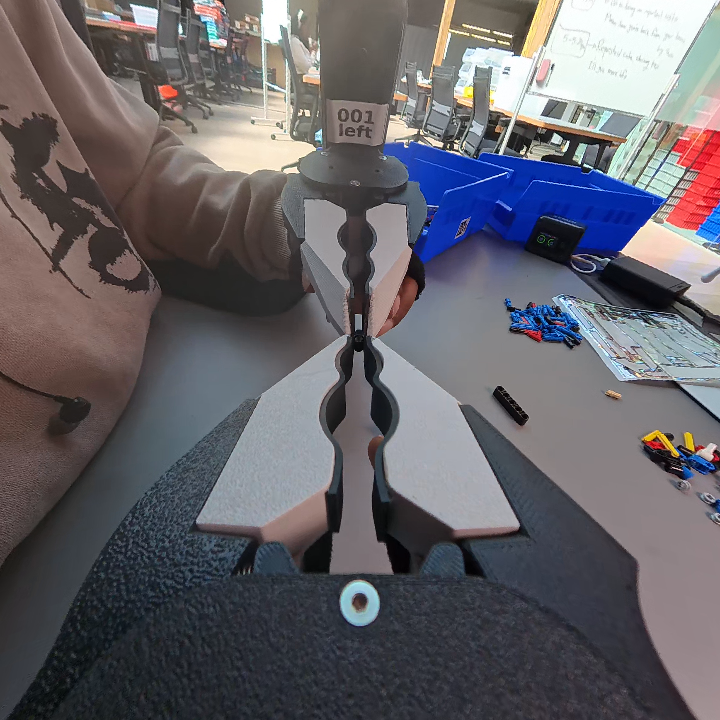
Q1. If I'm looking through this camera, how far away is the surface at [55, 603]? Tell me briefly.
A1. Looks like 14.9 centimeters.

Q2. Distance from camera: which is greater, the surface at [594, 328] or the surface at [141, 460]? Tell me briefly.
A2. The surface at [594, 328].

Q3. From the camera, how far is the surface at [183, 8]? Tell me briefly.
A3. Depth: 480.4 centimeters.

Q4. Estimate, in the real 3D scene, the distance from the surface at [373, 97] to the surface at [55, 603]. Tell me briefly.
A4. I get 31.2 centimeters.

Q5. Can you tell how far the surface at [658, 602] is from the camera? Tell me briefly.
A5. Close to 18.4 centimeters.

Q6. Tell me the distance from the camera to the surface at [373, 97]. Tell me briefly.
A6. 20.8 centimeters, roughly.

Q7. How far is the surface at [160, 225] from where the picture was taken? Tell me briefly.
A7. About 32.9 centimeters.

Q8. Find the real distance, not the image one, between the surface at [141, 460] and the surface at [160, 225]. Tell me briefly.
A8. Close to 23.5 centimeters.

